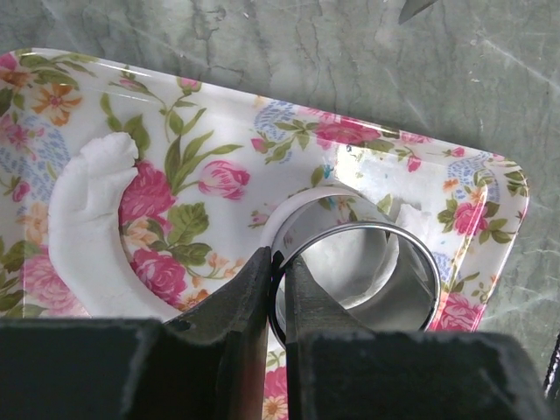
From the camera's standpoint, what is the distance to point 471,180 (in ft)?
0.559

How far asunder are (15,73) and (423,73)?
14.5cm

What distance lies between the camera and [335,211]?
0.135 metres

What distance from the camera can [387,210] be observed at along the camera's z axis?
6.60 inches

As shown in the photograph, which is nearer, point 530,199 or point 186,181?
point 186,181

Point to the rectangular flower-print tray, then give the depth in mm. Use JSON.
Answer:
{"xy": [213, 105], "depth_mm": 136}

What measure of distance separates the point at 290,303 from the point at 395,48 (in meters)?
0.112

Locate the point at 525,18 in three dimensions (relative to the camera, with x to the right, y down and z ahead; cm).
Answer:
(10.3, -8.0, 15.3)

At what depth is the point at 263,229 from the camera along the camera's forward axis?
158 millimetres

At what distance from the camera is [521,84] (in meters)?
0.162

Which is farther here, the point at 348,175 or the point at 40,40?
the point at 348,175

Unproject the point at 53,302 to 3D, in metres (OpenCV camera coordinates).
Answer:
(-0.092, 0.038, 0.156)

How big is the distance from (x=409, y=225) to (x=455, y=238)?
0.027 m

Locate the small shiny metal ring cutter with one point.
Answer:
[406,297]

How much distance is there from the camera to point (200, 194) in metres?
0.151

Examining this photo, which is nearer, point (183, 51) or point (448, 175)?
point (183, 51)

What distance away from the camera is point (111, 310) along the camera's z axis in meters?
0.151

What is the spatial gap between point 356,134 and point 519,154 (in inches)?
3.50

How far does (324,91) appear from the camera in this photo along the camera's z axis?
149 millimetres
